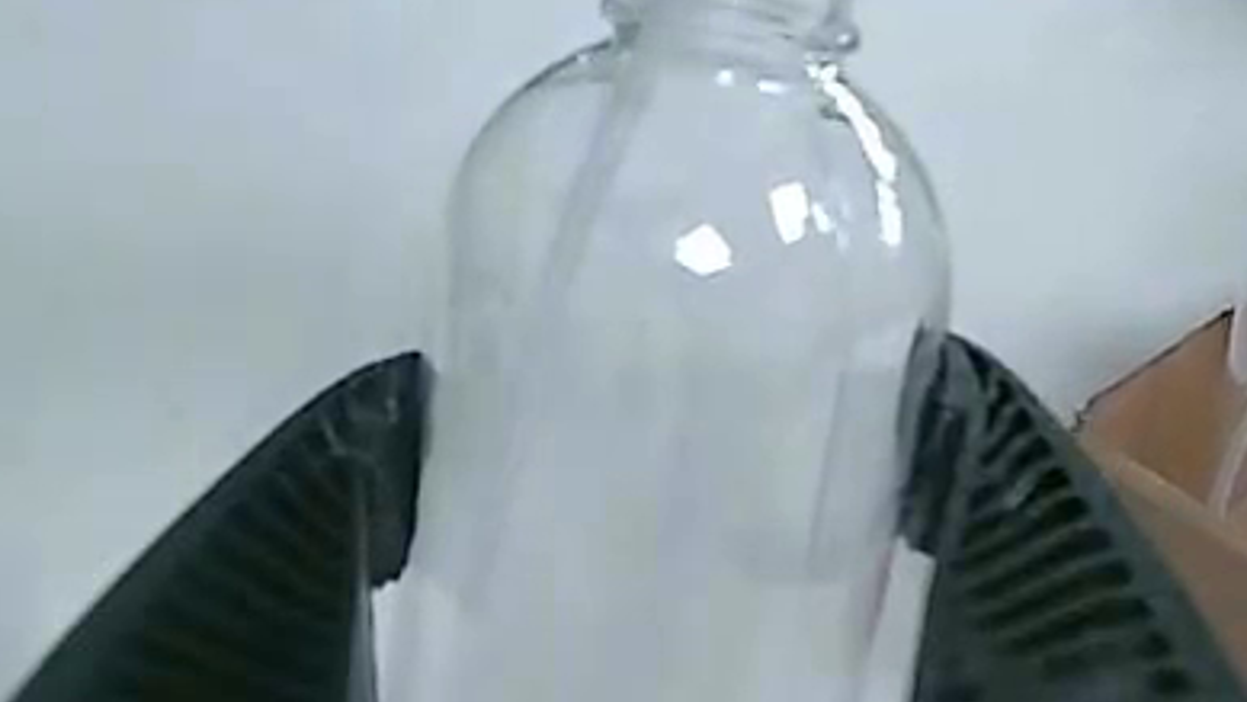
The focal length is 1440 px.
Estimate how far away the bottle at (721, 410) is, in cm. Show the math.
Actual size ≈ 4.1 cm
Opposite edges: (438, 372), (905, 435)
Size in pixels = √((905 − 438)² + (435 − 372)²) = 471 px
Depth = focal length × actual size ÷ size in pixels = 1440 × 4.1 ÷ 471 = 12.5 cm
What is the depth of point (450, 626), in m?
0.129
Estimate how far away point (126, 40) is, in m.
0.489
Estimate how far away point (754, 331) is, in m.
0.116
